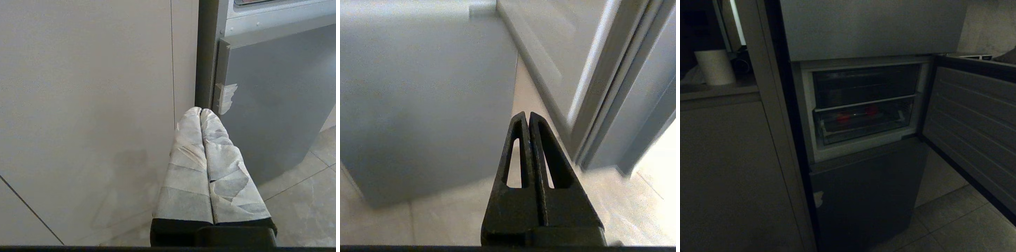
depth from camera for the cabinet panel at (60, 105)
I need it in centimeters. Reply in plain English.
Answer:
Around 51.6 cm.
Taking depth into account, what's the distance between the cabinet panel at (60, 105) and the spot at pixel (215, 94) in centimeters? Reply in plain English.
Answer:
The distance is about 39.8 cm.
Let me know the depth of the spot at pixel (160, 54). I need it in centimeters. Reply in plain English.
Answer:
About 54.0 cm from the camera.
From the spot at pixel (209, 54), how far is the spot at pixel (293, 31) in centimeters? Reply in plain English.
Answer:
I'd say 24.4 cm.
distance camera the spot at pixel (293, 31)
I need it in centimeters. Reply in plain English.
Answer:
That's 60.1 cm.
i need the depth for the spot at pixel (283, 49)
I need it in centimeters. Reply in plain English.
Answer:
That's 61.2 cm.
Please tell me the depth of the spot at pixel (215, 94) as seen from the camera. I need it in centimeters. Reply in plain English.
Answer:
Roughly 64.5 cm from the viewpoint.
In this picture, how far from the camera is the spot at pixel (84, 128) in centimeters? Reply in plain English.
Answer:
58.0 cm from the camera.
